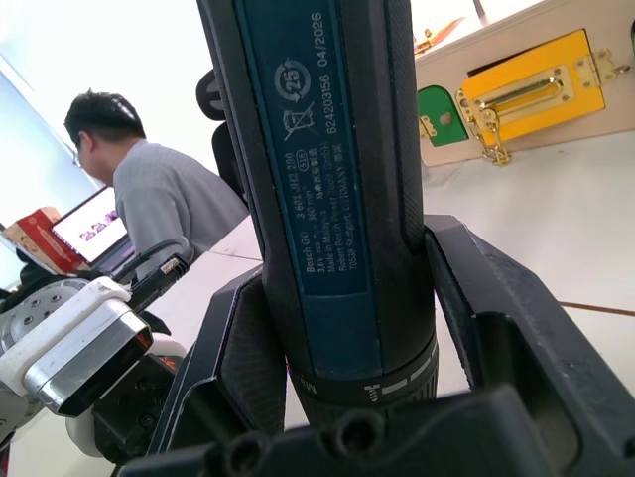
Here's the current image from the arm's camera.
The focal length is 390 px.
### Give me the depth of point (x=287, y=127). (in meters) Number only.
0.060

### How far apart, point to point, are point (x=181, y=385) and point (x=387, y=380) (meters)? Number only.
0.041

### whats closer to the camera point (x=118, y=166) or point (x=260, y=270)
point (x=260, y=270)

